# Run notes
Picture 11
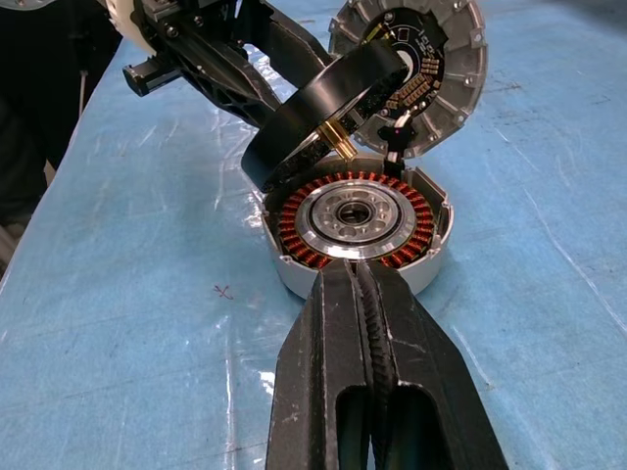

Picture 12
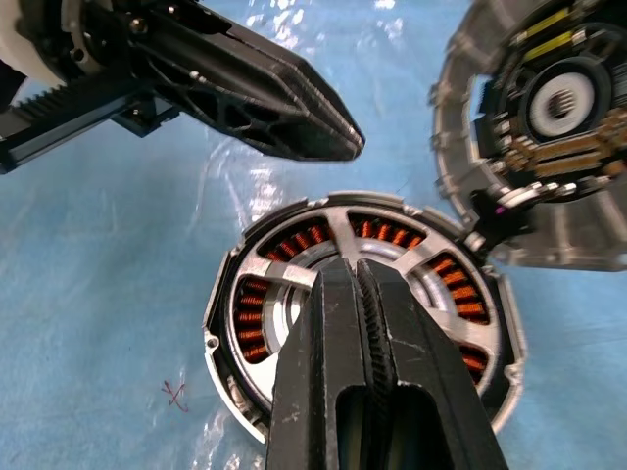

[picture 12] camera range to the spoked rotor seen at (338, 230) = 131 mm
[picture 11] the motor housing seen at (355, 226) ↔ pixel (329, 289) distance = 104 mm
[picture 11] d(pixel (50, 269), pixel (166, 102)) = 206 mm
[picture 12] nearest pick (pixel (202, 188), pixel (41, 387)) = pixel (41, 387)
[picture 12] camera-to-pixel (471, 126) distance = 127 mm
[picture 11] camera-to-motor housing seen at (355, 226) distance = 181 mm
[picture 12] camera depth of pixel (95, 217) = 183 mm
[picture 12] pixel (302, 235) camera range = 132 mm
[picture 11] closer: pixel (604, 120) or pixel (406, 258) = pixel (406, 258)
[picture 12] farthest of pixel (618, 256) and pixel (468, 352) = pixel (468, 352)
